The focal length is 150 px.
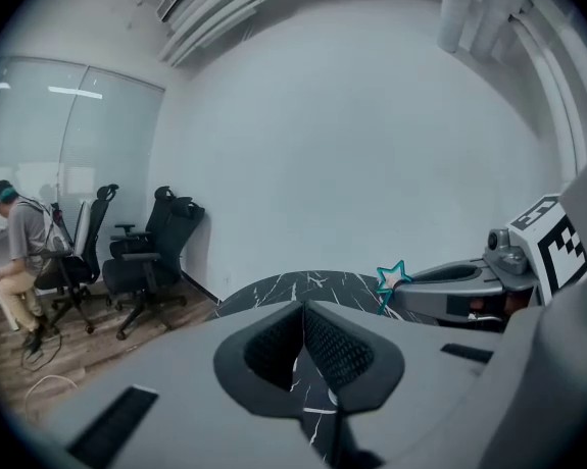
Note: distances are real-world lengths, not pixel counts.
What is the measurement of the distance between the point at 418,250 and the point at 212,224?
1455mm

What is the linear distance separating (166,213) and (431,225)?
2182mm

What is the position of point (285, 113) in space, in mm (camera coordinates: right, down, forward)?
(-60, -750, 803)

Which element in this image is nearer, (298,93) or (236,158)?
(298,93)

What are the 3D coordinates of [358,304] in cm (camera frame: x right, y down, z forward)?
(22.4, 24.7, 48.7)

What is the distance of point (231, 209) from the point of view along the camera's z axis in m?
1.124

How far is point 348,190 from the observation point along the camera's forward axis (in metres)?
0.697

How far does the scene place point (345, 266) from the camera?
75.5cm

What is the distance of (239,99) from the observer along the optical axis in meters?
0.978

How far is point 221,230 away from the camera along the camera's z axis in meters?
1.223

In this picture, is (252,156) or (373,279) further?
(252,156)

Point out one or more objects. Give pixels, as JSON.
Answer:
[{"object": "seated person", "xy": [19, 259]}, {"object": "teal star stick", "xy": [391, 276]}]

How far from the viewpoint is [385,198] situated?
2.033 ft

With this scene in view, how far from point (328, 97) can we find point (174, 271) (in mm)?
1678

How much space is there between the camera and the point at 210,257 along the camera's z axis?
1.366 m

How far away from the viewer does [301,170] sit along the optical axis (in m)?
0.804

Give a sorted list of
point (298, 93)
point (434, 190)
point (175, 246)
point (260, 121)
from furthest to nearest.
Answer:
1. point (175, 246)
2. point (260, 121)
3. point (298, 93)
4. point (434, 190)

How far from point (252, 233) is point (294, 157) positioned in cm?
56.7
